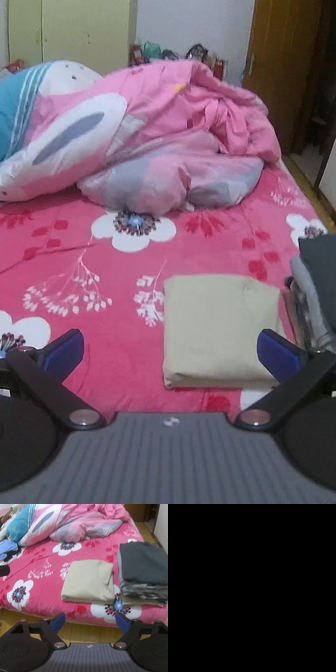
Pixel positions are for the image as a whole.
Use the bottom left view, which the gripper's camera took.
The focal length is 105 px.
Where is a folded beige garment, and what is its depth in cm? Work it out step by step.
Pixel: (89, 582)
Endpoints: (65, 579), (113, 583)
Size in the image = sqrt((113 - 65)^2 + (583 - 579)^2) = 48 px
Real size ≈ 24.0 cm
Depth = focal length * real size / size in the image = 105 * 24.0 / 48 = 52.5 cm
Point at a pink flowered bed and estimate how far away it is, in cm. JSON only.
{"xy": [39, 569], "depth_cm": 63.9}
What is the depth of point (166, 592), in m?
0.328
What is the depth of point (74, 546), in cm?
72.4
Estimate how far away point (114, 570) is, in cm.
55.2
